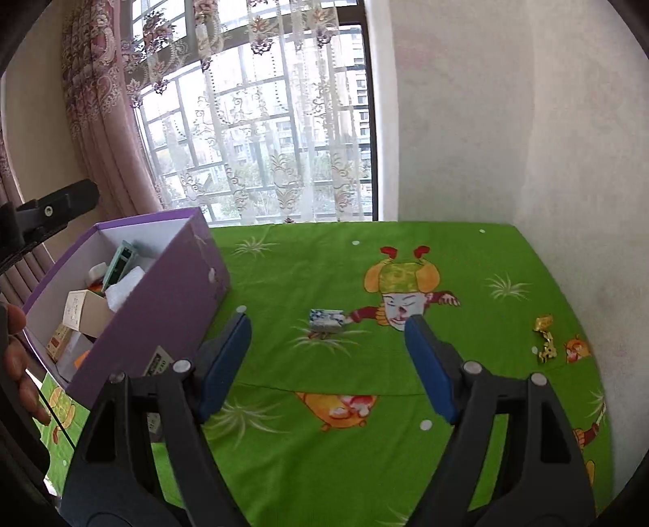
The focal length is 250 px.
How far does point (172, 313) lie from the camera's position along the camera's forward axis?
196 millimetres

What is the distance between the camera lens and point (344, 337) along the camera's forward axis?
242 mm

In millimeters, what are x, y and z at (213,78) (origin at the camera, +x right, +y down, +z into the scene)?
(-334, -509, 539)

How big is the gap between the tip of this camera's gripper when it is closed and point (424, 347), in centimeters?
5.5

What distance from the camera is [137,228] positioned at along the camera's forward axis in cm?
28.4

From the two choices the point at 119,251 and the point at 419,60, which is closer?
the point at 419,60

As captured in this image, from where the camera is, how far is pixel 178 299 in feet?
0.68

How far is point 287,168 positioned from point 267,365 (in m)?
0.64

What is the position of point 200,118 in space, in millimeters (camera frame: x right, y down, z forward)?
(-403, -426, 630)

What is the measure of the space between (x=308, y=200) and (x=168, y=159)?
567 millimetres

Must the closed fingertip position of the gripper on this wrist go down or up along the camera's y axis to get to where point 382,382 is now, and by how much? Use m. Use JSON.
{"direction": "down", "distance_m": 0.078}

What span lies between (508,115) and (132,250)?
609mm

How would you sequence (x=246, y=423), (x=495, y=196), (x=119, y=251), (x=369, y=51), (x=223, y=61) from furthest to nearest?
1. (x=369, y=51)
2. (x=223, y=61)
3. (x=495, y=196)
4. (x=119, y=251)
5. (x=246, y=423)

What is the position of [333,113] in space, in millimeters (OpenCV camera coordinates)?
(14, -386, 613)

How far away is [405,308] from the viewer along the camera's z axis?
26.2 centimetres

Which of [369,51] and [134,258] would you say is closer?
[134,258]

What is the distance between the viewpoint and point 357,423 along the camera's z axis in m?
0.17

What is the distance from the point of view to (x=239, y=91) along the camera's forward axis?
0.58 meters

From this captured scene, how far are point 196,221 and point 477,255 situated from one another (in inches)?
14.42

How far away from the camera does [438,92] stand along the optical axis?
0.27m

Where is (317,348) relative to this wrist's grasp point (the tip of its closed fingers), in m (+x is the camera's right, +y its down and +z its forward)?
(-0.012, 0.058, 0.104)

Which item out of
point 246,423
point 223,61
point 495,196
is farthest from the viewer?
point 223,61

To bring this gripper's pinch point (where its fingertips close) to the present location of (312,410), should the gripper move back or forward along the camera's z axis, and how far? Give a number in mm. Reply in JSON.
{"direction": "forward", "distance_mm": 53}

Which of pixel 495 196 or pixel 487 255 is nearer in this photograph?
pixel 487 255

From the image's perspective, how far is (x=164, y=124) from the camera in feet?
2.09

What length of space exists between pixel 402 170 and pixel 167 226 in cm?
34.1

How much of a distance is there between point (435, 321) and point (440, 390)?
0.19 m
